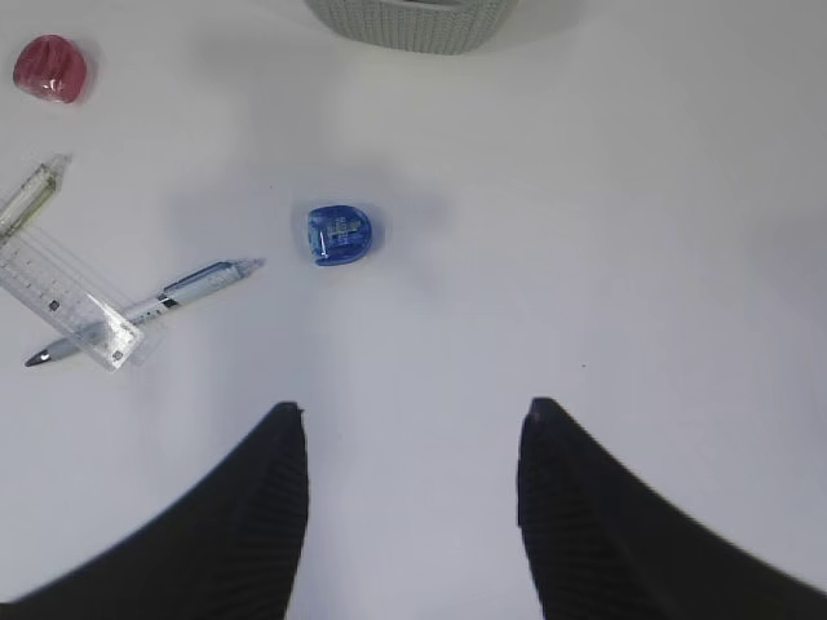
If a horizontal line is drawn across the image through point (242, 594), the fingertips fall above it.
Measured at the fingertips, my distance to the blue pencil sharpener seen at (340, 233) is 29 cm.
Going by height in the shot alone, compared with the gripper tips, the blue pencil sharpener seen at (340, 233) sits higher.
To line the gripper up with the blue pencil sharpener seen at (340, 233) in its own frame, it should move 4 cm left and 6 cm down.
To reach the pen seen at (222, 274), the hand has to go left.
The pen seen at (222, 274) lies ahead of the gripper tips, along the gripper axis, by 27 cm.
